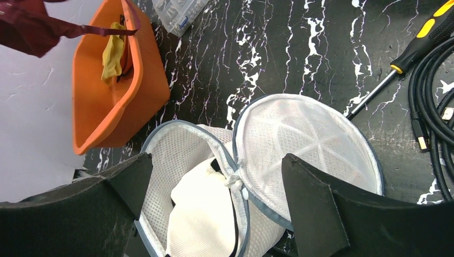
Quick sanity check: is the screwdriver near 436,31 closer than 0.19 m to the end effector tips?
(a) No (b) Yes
(a)
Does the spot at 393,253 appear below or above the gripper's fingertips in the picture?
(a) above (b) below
(b)
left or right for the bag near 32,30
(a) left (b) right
(a)
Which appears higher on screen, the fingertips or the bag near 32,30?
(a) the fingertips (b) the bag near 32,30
(b)
